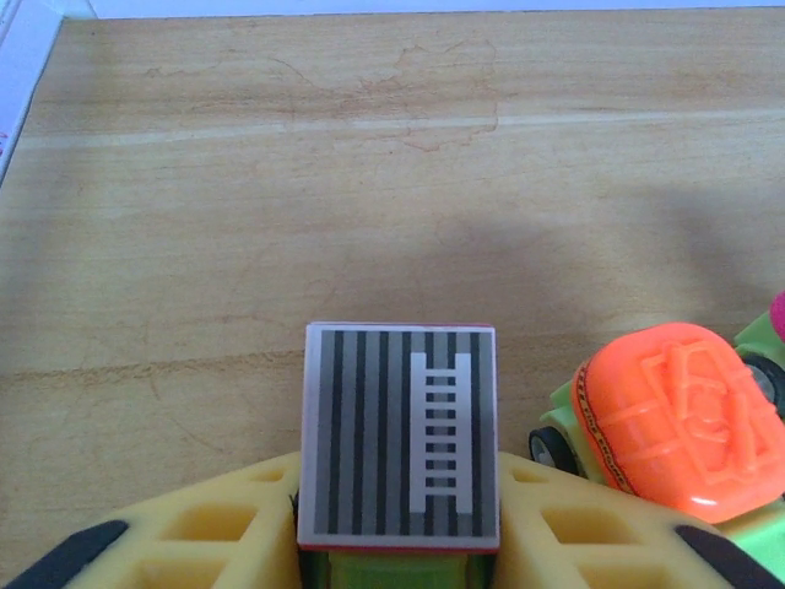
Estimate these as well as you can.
If a person has spotted the striped car @ (399, 430), is looking leftward in the picture the right advice for finding the orange-topped car @ (669, 417)?
=> No.
Which direction word would guide someone correctly about where the orange-topped car @ (669, 417) is relative to the striped car @ (399, 430), right or left?
=> Right.
